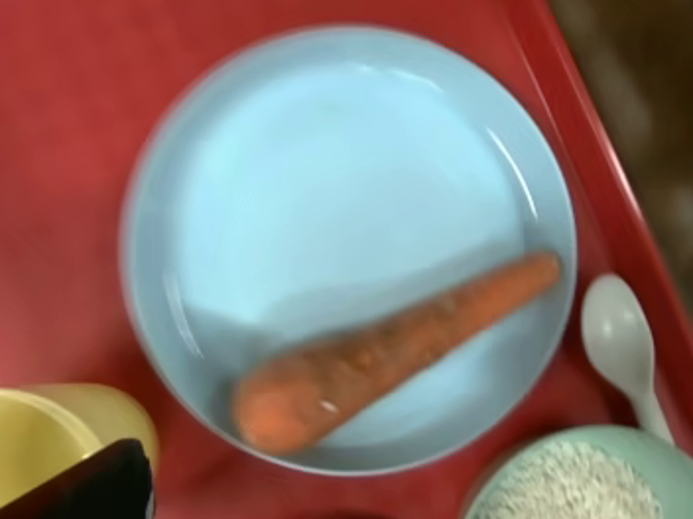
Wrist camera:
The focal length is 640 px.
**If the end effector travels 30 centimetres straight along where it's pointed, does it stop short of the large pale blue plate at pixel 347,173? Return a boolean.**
false

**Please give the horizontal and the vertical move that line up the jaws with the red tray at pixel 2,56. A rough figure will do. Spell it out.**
left: eighteen centimetres, up: three centimetres

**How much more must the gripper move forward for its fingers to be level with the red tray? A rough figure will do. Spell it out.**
twenty centimetres

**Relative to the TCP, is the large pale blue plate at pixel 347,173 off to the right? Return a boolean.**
false

